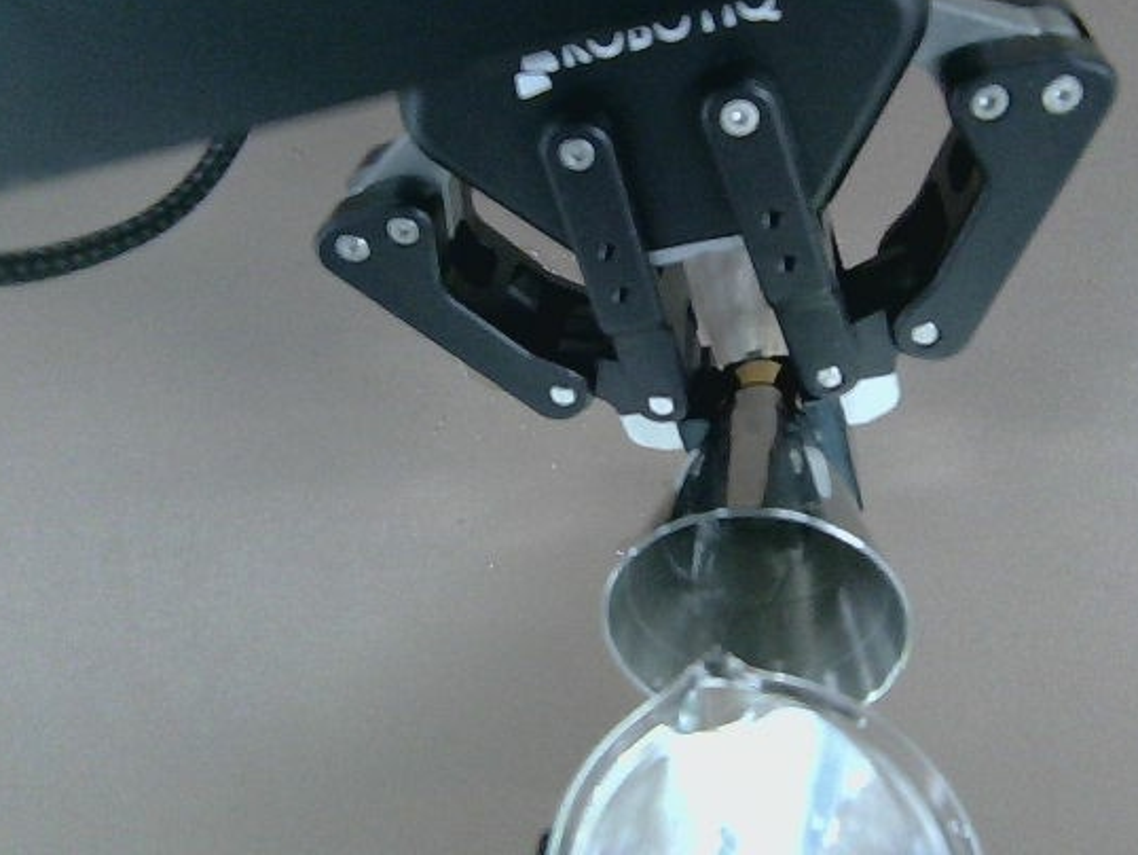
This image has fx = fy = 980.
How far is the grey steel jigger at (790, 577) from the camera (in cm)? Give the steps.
Real size ≈ 3.9 cm
Opposite edges: (673, 504), (906, 650)
Size in pixels = √((906 − 673)² + (650 − 504)²) = 275 px
Distance = focal length × real size / size in pixels = 980 × 3.9 / 275 = 13.9 cm
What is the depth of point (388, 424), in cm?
33.3
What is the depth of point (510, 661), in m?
0.338
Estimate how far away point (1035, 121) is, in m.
0.128
